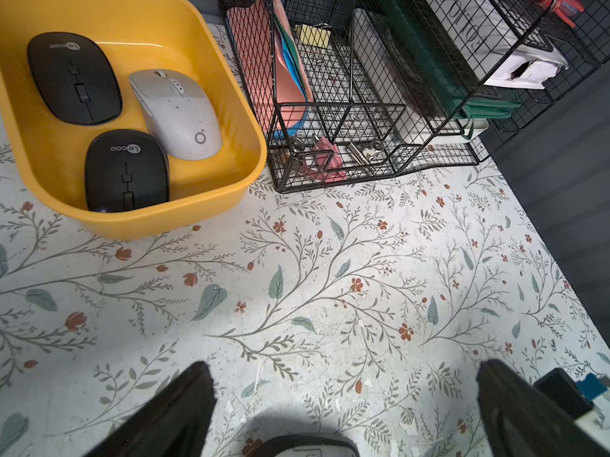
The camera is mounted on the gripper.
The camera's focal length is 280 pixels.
[request] Suppose the black mouse near (73, 74) gets carried past the white mouse near (180, 115) to its far side. Would it go left or right across the image?
[reply] right
[request] After mirroring the image top-to-bottom, is the black mouse near (73, 74) on the left or right side?
[reply] left
